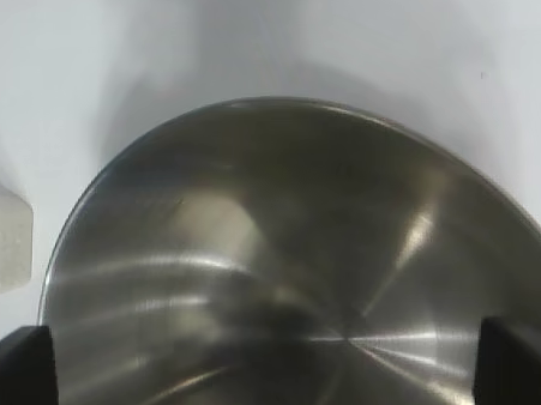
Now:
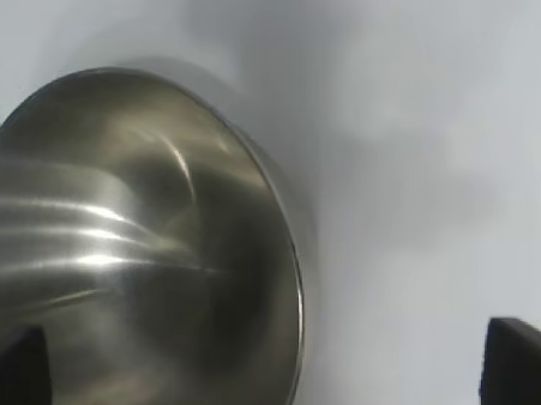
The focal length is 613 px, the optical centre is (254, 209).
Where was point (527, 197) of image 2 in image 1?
out of view
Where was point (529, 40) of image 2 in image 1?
out of view
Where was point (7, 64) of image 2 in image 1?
[7, 65]
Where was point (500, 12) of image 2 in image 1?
out of view
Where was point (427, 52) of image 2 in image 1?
out of view
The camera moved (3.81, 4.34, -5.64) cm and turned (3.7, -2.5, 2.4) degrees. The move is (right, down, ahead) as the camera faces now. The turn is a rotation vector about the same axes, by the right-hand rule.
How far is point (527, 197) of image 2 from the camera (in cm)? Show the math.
In image 1: out of view, so can't triangulate
Depth by eye ≈ 25.9 cm
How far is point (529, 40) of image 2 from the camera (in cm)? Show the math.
In image 1: out of view, so can't triangulate
Depth by eye ≈ 26.1 cm
